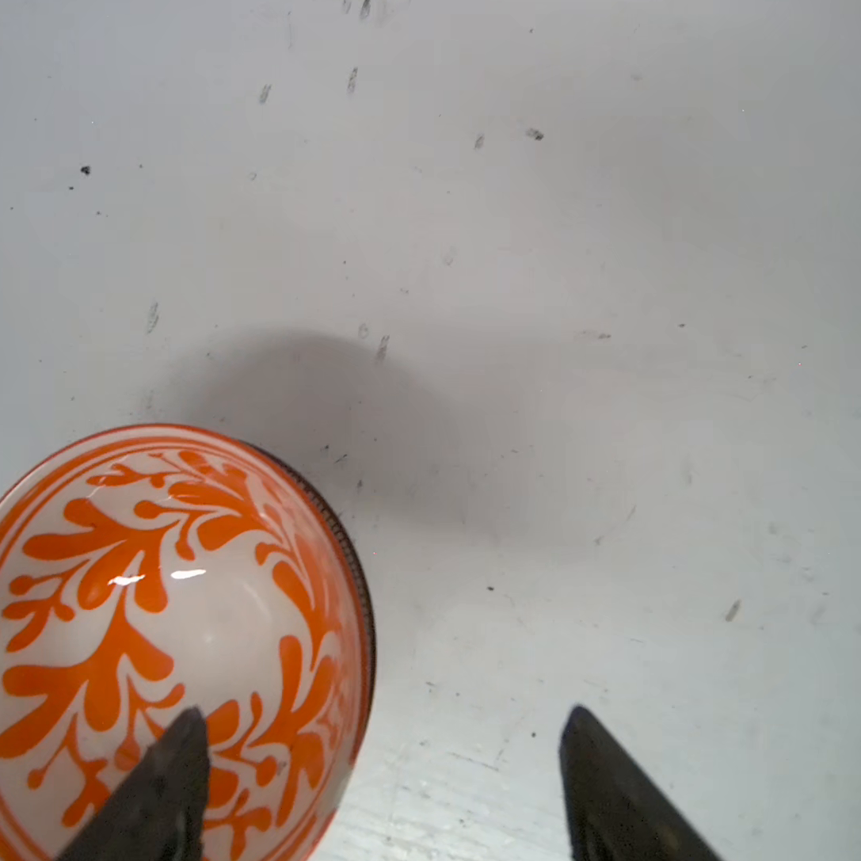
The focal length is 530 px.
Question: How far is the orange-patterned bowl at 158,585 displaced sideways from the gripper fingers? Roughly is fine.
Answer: The sideways correction needed to align the end effector with the orange-patterned bowl at 158,585 is 8 cm to the left.

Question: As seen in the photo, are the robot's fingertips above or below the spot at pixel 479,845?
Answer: The robot's fingertips appear above the spot at pixel 479,845 in the photo.

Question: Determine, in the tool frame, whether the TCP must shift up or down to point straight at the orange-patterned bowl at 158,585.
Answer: In the gripper's frame, the vertical direction toward the orange-patterned bowl at 158,585 is down.

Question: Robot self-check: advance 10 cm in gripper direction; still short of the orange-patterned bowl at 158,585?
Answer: nope

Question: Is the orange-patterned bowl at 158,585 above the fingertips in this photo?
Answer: Yep.

